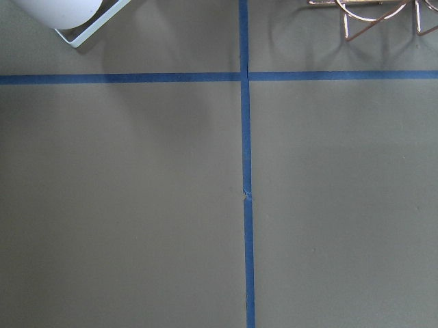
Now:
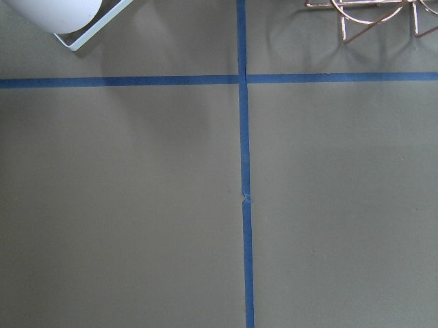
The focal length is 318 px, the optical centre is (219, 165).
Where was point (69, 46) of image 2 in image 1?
[70, 42]
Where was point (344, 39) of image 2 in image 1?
[346, 37]
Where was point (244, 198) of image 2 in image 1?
[245, 196]
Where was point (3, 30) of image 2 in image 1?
[3, 26]
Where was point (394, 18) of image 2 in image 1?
[397, 16]
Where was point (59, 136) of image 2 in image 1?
[60, 133]
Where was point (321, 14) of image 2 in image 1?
[324, 12]
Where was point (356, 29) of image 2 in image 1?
[359, 27]
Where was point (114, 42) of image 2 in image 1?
[116, 38]
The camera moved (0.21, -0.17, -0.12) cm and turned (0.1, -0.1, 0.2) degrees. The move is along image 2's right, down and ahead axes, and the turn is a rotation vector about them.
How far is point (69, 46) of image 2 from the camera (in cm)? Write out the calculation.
Match in image 1: (70, 42)
Lens distortion: small
With the camera's turn undone = (70, 42) rotated by (-0.1, 0.1, -0.2) degrees = (70, 43)
Shift in y = 43 - 46 = -3 px, too small to triangulate
Depth by eye: about 33.4 cm
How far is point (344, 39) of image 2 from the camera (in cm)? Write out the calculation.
Match in image 1: (346, 37)
Lens distortion: small
With the camera's turn undone = (346, 37) rotated by (-0.1, 0.1, -0.2) degrees = (346, 37)
Shift in x = 346 - 344 = 2 px, too small to triangulate
Depth by eye: about 36.4 cm
